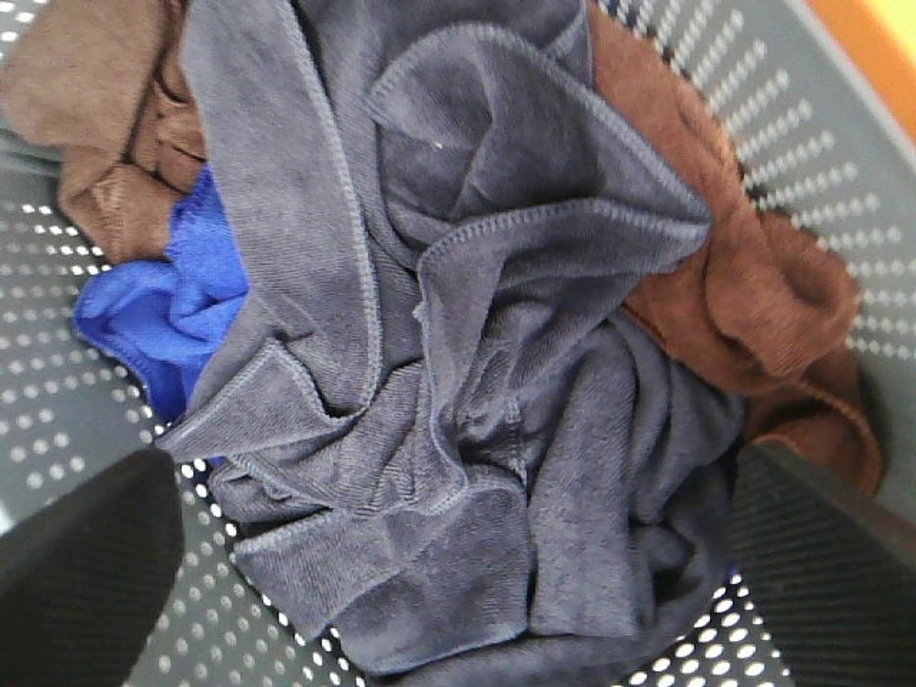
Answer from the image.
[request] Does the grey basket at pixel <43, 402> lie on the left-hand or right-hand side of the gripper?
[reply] left
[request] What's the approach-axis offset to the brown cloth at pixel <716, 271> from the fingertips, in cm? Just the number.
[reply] 13.3
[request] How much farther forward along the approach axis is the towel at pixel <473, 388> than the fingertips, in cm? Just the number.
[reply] 14.9
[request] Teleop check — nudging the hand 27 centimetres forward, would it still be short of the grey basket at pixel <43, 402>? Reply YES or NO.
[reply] NO.
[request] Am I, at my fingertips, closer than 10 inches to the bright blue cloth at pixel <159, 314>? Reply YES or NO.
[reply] YES.
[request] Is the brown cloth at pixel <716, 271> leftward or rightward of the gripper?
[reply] right
